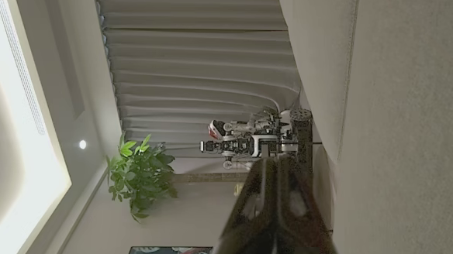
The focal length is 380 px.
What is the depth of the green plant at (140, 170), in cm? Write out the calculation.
Actual span ≈ 79.0 cm
Edge pixels: (138, 142), (145, 217)
Apparent span = √((145 - 138)² + (217 - 142)²) = 75 px
Distance = focal length · actual span / apparent span = 380 · 79.0 / 75 = 400.3 cm
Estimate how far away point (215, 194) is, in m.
4.135
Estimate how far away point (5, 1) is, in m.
2.848
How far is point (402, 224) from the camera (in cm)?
30.2
